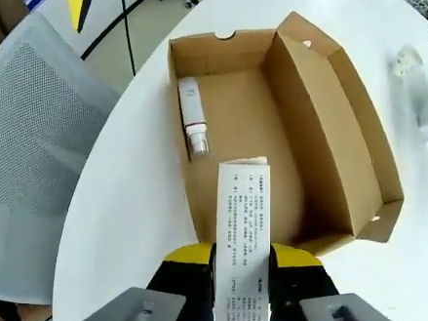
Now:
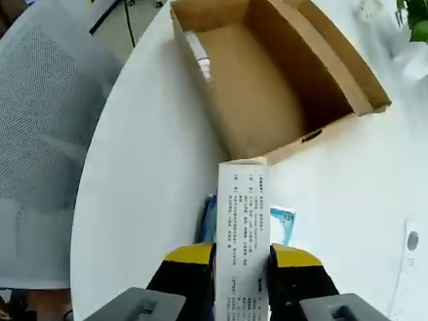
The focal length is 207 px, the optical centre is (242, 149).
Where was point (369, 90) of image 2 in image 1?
[383, 179]
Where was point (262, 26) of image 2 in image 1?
[279, 82]
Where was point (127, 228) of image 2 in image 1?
[105, 279]
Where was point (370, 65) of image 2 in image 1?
[394, 136]
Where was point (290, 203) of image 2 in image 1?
hidden
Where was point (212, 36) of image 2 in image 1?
[218, 83]
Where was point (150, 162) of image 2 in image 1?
[131, 227]
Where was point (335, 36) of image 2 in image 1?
[363, 103]
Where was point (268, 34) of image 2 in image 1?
[283, 95]
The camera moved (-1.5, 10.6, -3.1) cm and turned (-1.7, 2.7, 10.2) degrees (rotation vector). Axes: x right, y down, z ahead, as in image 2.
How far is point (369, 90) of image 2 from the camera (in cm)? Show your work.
Same point in image 1: (383, 179)
Lens distortion: too large to triangulate
Estimated depth ~ 32.2 cm
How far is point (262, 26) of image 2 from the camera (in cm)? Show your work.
Same point in image 1: (279, 82)
Lens distortion: too large to triangulate
Estimated depth ~ 32.3 cm
